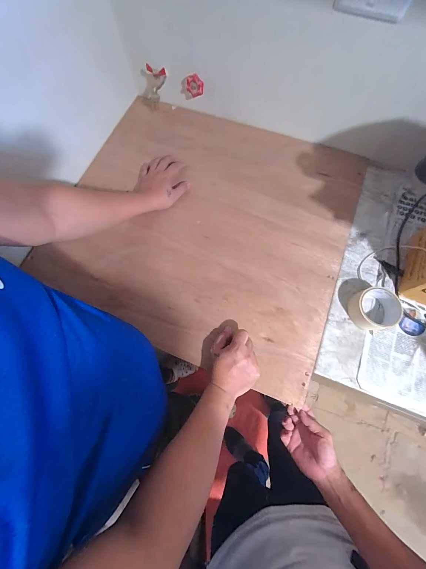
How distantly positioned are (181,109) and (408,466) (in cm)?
187.6

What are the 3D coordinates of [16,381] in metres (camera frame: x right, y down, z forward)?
(-0.161, 0.079, 0.192)

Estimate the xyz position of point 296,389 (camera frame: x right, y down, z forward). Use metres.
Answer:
(0.173, 0.217, 0.487)

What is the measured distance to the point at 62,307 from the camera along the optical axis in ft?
0.90

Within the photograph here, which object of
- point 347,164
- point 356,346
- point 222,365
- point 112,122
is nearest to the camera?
point 222,365

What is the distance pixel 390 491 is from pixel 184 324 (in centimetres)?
146.3

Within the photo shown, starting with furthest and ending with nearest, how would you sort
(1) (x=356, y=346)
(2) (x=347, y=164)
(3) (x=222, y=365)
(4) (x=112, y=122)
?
1. (2) (x=347, y=164)
2. (4) (x=112, y=122)
3. (1) (x=356, y=346)
4. (3) (x=222, y=365)

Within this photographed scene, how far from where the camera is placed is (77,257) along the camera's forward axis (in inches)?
22.76

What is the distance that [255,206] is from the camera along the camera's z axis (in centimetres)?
61.0

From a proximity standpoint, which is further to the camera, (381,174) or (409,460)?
(409,460)

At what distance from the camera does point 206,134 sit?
0.69 m

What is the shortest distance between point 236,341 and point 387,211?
1.686 ft

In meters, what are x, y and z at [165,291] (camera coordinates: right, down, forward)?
(-0.112, 0.016, 0.555)

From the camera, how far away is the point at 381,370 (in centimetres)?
49.7

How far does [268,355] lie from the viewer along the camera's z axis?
20.03 inches

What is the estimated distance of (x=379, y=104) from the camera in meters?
0.57

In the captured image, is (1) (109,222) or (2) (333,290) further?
(2) (333,290)

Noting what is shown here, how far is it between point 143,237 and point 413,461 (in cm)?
168.6

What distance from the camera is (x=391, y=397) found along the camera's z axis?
1.586 feet

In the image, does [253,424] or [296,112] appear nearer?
[296,112]

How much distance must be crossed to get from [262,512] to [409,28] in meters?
0.97

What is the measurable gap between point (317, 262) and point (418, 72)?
16.78 inches

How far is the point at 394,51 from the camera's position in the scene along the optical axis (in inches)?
18.28
